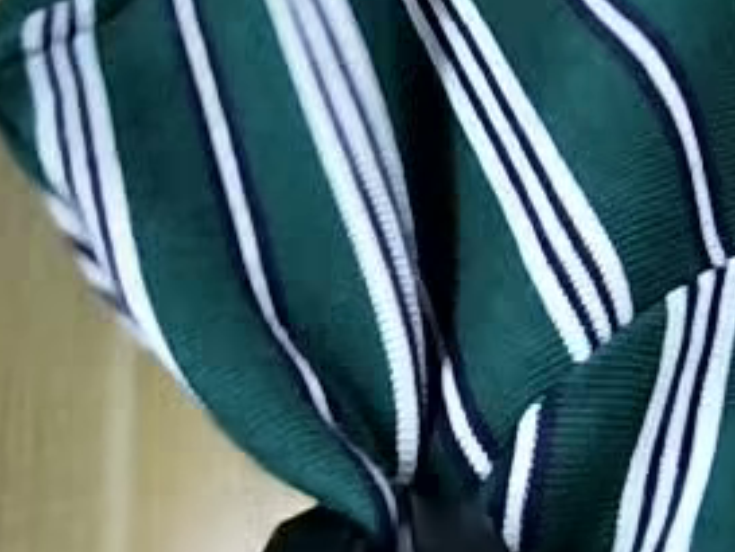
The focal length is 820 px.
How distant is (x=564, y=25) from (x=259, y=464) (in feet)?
0.270

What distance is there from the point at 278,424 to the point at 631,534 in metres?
0.046

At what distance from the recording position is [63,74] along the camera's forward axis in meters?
0.161

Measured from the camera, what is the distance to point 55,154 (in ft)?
0.502

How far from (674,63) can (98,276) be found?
96 millimetres

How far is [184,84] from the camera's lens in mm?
141

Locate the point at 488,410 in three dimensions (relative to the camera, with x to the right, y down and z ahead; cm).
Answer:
(1.5, 1.7, 10.1)

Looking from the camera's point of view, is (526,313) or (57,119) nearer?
(526,313)

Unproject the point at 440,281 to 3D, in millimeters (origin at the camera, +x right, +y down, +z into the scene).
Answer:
(10, 1, 114)

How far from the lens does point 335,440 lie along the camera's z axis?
97mm

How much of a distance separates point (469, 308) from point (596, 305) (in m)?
0.017

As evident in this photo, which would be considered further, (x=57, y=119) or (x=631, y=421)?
(x=57, y=119)

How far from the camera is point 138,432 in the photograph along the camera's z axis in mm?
128

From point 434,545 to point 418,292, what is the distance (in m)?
0.040

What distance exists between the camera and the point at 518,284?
0.365ft

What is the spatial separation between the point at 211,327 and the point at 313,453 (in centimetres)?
2.9

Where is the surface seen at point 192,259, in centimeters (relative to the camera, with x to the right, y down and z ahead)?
(-2.5, -0.2, 12.3)

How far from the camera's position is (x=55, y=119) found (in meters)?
0.156

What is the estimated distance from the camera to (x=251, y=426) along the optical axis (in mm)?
104

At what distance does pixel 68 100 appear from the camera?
156 millimetres
